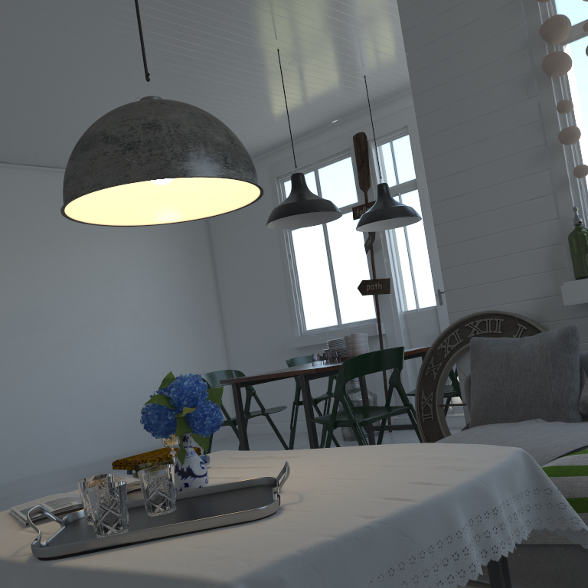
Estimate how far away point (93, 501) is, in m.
1.749
